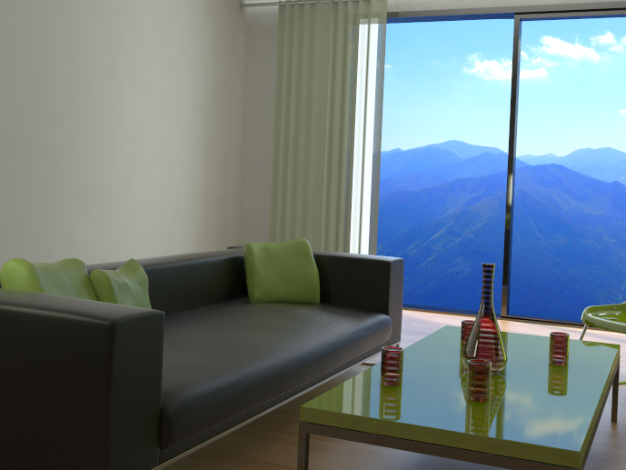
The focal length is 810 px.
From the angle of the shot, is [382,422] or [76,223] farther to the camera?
[76,223]

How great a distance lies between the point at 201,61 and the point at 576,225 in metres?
7.44

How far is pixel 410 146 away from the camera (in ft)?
41.0

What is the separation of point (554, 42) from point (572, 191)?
2280mm

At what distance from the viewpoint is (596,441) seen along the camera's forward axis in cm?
336

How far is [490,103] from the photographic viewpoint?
40.5ft

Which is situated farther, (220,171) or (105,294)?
(220,171)

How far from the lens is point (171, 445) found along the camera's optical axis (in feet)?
8.13

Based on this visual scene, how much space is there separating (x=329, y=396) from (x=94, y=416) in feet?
2.38

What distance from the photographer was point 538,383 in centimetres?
285

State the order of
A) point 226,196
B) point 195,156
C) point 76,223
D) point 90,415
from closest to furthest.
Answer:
point 90,415 → point 76,223 → point 195,156 → point 226,196

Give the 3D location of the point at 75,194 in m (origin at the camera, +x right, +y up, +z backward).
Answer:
(-1.57, 0.27, -5.35)

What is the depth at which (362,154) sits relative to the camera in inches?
264

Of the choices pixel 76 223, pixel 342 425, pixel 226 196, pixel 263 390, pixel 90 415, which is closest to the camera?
pixel 90 415

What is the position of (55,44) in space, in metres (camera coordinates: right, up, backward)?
(-1.62, 1.21, -5.07)

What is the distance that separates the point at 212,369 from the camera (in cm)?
283

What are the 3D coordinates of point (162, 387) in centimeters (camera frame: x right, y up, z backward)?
(-47, -47, -255)

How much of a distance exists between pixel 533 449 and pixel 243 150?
5.45 meters

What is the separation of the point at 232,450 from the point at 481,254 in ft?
32.4

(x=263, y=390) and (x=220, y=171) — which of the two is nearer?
(x=263, y=390)

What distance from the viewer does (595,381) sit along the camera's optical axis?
9.56ft

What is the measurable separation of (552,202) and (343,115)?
642cm

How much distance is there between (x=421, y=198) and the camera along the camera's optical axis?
41.2 feet
